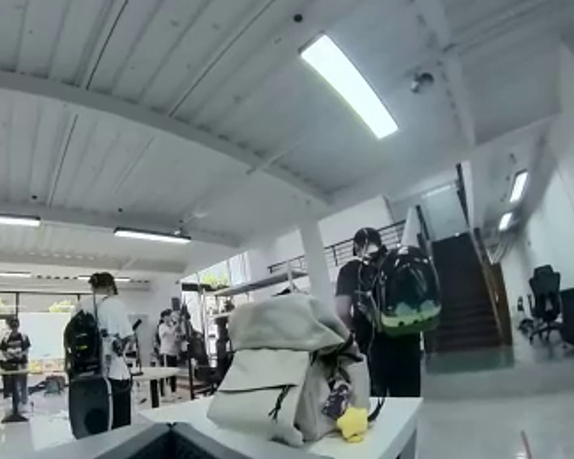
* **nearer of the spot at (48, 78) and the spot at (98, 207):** the spot at (48, 78)
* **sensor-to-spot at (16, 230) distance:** 2.51 metres
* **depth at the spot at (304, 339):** 0.58 metres
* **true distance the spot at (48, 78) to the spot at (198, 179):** 1.93 metres
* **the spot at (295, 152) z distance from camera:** 3.19 metres
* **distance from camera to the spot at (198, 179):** 3.10 metres
